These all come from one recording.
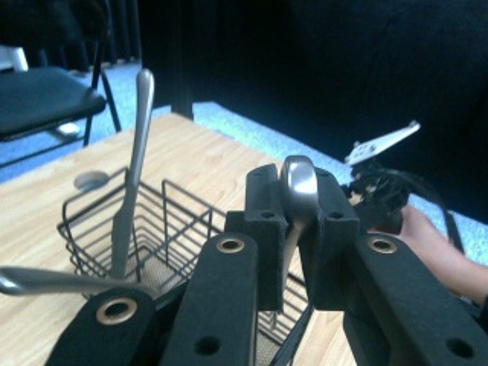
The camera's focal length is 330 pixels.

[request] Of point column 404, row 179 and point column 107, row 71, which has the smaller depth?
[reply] Point column 404, row 179.
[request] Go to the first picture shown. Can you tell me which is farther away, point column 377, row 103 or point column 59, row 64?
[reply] Point column 59, row 64.
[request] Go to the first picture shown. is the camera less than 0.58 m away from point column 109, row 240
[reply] Yes.
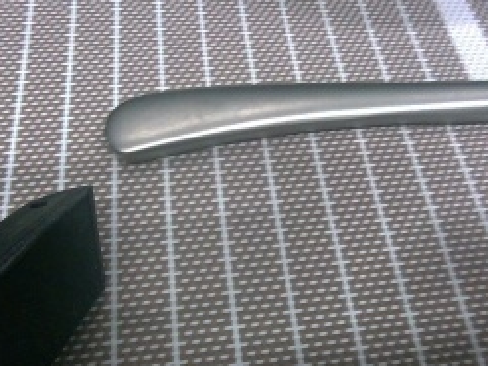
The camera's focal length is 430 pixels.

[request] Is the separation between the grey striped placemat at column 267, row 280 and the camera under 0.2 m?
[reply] Yes.
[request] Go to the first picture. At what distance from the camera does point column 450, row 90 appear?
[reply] 1.089 m.
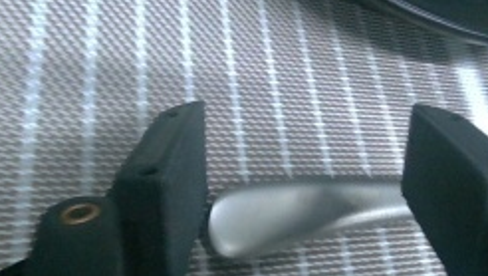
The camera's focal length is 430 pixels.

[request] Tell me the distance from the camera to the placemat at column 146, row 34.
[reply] 0.123 m.
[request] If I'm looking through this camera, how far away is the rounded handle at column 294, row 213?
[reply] 0.109 m.
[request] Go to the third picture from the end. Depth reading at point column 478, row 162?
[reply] 1.142 m.
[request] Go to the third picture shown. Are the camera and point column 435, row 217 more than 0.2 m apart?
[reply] No.
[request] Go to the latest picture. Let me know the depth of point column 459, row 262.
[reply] 0.078 m.
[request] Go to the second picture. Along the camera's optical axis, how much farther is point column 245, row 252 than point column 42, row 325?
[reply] 0.031 m.
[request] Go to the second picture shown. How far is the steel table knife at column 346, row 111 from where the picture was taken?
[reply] 0.113 m.
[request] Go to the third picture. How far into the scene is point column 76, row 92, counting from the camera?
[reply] 0.111 m.
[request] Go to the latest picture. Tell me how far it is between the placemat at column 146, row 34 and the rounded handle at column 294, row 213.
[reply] 0.065 m.
